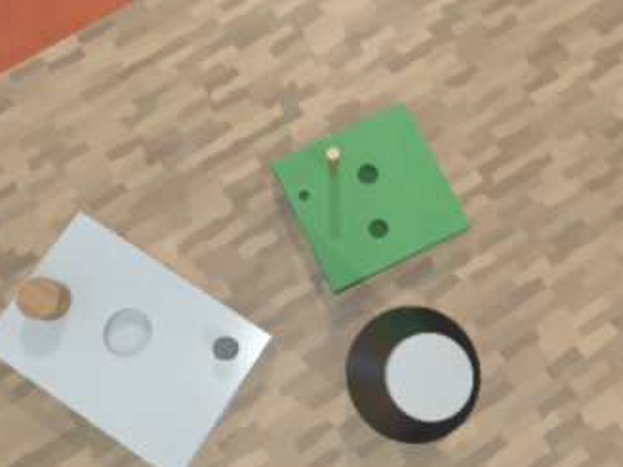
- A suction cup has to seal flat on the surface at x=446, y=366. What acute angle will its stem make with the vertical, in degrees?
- Approx. 0°
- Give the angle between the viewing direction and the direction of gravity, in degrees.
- Approx. 13°
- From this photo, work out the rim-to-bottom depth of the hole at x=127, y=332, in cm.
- Approx. 0.7 cm
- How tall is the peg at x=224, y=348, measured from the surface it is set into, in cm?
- Approx. 0.9 cm
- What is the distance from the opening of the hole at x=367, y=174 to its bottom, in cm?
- Approx. 1.3 cm
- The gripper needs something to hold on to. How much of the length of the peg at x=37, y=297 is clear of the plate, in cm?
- Approx. 1.6 cm
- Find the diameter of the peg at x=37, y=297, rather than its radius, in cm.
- Approx. 2.5 cm
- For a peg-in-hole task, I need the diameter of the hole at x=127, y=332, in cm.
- Approx. 2.9 cm
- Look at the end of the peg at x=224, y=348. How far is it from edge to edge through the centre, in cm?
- Approx. 1.4 cm
